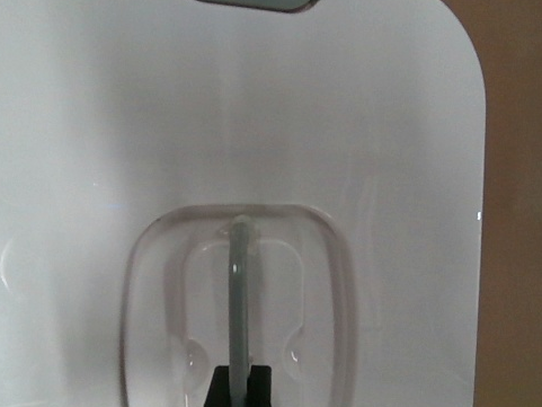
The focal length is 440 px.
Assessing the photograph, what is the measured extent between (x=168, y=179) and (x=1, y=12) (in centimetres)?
8.7

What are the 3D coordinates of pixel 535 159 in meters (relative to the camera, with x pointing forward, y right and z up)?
(0.493, 0.298, 0.049)

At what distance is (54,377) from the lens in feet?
0.577

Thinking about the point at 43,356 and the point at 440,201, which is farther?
the point at 440,201

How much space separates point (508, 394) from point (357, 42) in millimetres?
484

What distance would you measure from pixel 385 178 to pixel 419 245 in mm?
38

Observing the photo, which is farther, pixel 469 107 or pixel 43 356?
pixel 469 107

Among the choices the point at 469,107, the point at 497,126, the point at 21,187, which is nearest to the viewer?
the point at 21,187

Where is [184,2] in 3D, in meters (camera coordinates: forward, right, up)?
(0.187, -0.037, 0.084)

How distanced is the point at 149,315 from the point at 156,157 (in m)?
0.068

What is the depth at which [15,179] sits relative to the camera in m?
0.172

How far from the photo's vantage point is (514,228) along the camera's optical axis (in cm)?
49.2

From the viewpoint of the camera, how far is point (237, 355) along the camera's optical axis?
0.154 m

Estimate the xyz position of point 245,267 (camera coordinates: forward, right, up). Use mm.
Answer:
(171, -10, -25)

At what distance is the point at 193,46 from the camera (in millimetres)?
189

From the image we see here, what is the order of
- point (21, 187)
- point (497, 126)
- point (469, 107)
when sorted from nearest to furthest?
point (21, 187)
point (469, 107)
point (497, 126)

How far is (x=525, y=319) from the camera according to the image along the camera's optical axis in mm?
504

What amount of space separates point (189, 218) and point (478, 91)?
150mm

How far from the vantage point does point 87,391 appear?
0.178 m

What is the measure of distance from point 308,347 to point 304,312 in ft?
0.056

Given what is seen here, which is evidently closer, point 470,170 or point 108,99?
point 108,99

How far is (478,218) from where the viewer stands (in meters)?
0.218

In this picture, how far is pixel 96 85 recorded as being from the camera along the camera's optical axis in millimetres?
182
